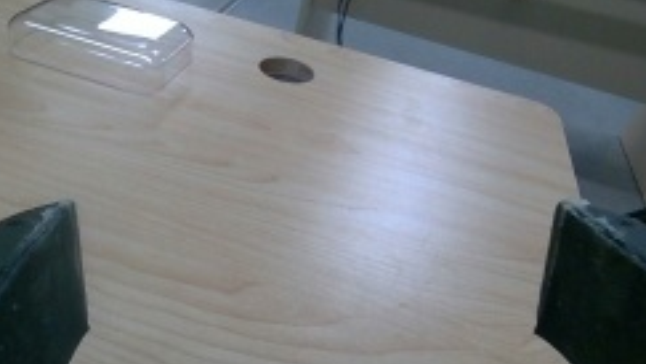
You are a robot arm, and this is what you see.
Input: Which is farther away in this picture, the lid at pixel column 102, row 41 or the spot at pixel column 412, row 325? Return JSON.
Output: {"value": "lid at pixel column 102, row 41"}
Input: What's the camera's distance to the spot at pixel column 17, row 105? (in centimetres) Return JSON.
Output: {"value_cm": 38.1}
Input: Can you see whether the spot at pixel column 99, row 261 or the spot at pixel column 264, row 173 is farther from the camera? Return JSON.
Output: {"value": "spot at pixel column 264, row 173"}
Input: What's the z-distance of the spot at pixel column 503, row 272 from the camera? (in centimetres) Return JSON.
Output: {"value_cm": 33.6}
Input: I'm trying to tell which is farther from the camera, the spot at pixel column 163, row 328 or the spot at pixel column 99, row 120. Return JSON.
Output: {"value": "spot at pixel column 99, row 120"}
